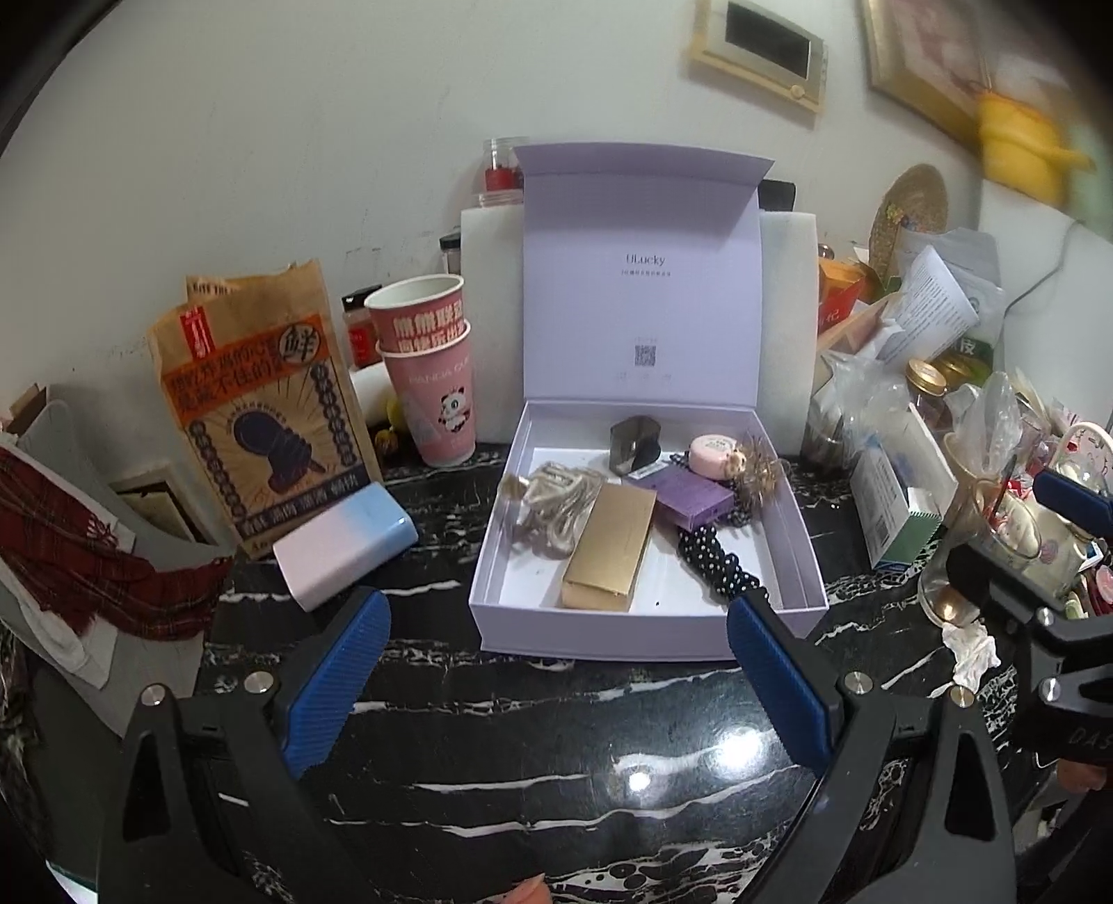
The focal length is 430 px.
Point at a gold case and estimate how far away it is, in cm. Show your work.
Pixel: (609, 546)
Edges: (578, 541), (642, 558)
Apparent size = sqrt((642 - 578)^2 + (558 - 541)^2) = 66 px
Physical size ≈ 4.5 cm
Distance from the camera = focal length * physical size / apparent size = 430 * 4.5 / 66 = 29.3 cm
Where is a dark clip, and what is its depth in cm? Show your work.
Pixel: (635, 441)
Edges: (634, 416), (634, 470)
Apparent size = 470 - 416 = 54 px
Physical size ≈ 5.0 cm
Distance from the camera = focal length * physical size / apparent size = 430 * 5.0 / 54 = 39.8 cm
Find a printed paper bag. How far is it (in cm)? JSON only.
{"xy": [257, 411], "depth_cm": 27.4}
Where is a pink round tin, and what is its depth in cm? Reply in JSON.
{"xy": [710, 453], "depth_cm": 34.5}
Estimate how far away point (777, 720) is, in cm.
7.5
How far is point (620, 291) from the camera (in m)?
0.359
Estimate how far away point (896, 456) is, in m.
0.296
